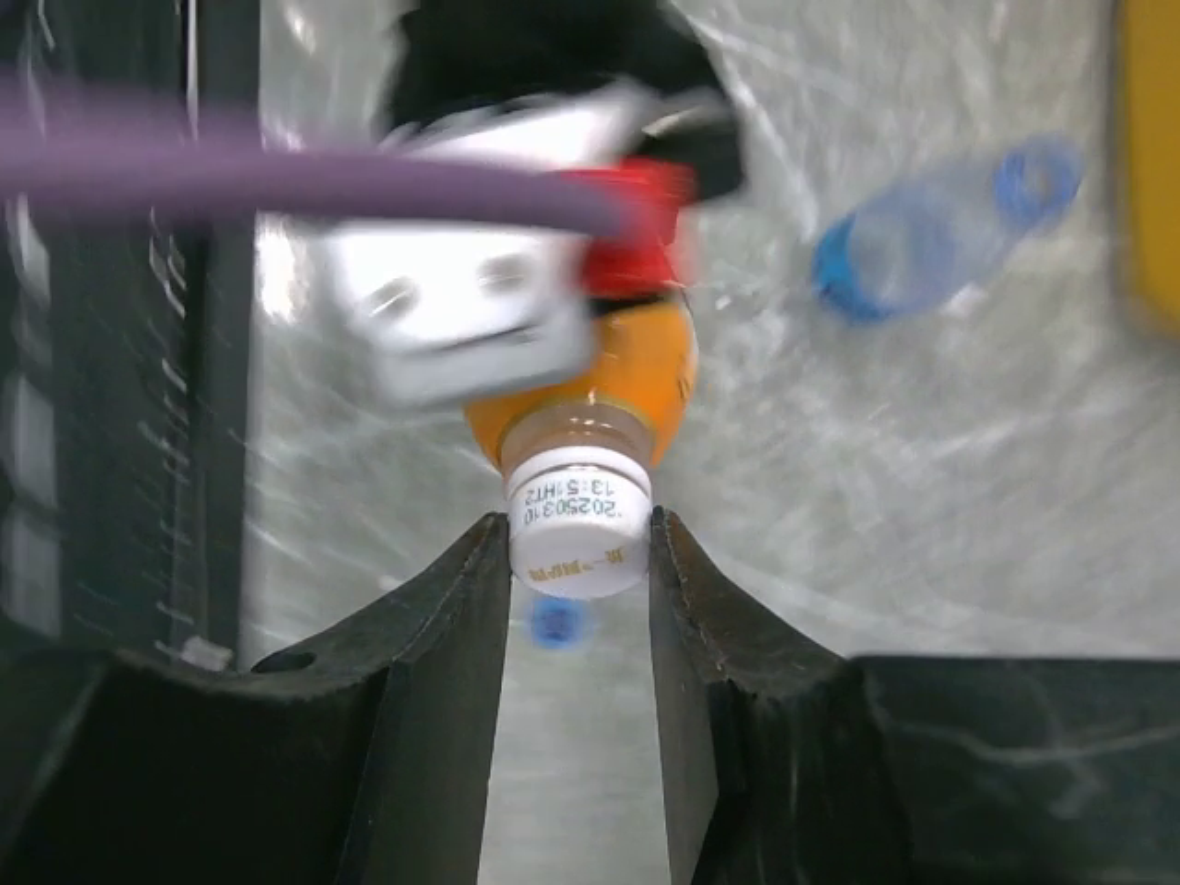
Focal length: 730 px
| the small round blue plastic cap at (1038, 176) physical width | 0.033 metres |
